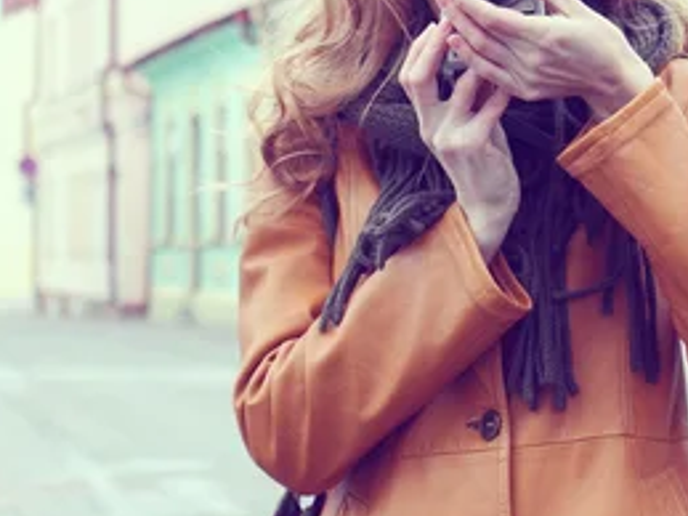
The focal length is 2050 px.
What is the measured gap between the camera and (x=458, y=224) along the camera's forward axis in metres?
1.87

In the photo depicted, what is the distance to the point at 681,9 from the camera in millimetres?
2046

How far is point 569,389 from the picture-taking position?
6.09 feet

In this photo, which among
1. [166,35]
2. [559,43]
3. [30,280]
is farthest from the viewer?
[30,280]

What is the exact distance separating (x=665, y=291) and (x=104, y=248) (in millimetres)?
39582

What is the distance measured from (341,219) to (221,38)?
30.8m

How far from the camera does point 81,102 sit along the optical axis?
1733 inches

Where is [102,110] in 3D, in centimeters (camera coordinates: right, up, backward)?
(-479, 293, -4124)

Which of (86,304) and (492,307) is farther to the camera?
(86,304)

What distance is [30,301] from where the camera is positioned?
5168cm

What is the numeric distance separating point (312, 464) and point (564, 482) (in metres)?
0.23

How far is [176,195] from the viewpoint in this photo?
36394 millimetres

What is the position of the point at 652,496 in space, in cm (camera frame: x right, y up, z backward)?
(28, -22, -186)

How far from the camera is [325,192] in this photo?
2.04 m

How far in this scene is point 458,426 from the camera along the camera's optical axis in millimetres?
1887

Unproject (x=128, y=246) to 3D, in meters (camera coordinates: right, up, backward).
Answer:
(-4.07, 0.24, -39.51)

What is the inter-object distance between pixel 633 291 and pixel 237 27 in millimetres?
29501

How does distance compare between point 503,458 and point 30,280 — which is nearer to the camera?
point 503,458

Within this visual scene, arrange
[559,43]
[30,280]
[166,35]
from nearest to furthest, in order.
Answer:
[559,43] → [166,35] → [30,280]

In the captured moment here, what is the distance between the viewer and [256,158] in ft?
6.85

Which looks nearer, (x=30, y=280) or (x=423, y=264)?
(x=423, y=264)

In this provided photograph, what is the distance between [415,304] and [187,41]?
106 feet

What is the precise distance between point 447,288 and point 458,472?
0.55 feet
